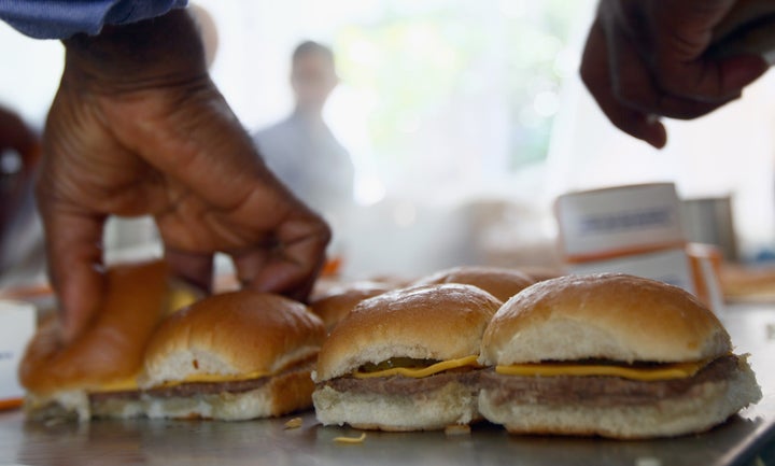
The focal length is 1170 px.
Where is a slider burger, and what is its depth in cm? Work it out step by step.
Position in the image: (610, 361)
Edges: (481, 354), (750, 369)
Size in the image = sqrt((750 - 481)^2 + (369 - 354)^2) = 269 px
Real size: about 7.2 cm
Depth = focal length * real size / size in the image = 1170 * 7.2 / 269 = 31.3 cm
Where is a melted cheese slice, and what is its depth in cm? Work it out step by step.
Position in the image: (603, 370)
Edges: (495, 370), (704, 366)
Size in the image = sqrt((704 - 495)^2 + (370 - 366)^2) = 209 px
Real size: about 5.5 cm
Depth = focal length * real size / size in the image = 1170 * 5.5 / 209 = 30.8 cm
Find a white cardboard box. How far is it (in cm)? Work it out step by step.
Position in the image: (646, 267)
Edges: (569, 265), (690, 269)
Size in the image = sqrt((690 - 569)^2 + (269 - 265)^2) = 121 px
Real size: about 5.3 cm
Depth = focal length * real size / size in the image = 1170 * 5.3 / 121 = 51.2 cm
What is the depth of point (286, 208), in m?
0.425
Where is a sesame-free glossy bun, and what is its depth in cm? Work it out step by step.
Position in the image: (603, 323)
Edges: (489, 325), (719, 323)
Size in the image = sqrt((719 - 489)^2 + (325 - 323)^2) = 230 px
Real size: about 6.2 cm
Depth = focal length * real size / size in the image = 1170 * 6.2 / 230 = 31.5 cm
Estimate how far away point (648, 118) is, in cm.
41.9
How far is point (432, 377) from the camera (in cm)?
33.5
